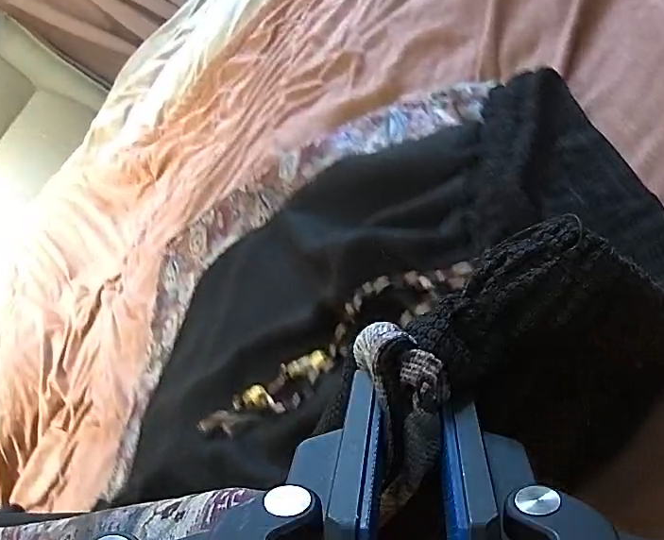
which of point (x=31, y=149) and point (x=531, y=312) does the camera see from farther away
point (x=31, y=149)
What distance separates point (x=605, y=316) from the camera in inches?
4.9
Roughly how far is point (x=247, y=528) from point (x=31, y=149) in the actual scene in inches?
62.5
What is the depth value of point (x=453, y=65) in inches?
15.1
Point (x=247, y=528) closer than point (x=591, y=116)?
Yes
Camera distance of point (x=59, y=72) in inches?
61.9
